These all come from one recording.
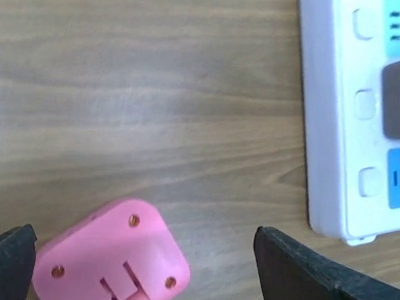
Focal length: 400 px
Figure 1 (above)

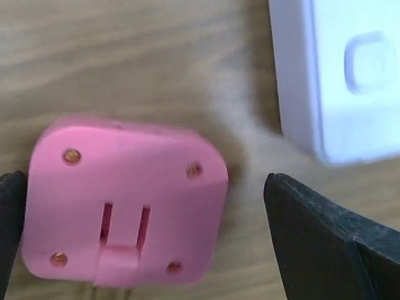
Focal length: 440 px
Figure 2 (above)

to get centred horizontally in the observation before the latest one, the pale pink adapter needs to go right.
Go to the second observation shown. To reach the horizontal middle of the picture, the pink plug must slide right.
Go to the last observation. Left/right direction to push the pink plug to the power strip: right.
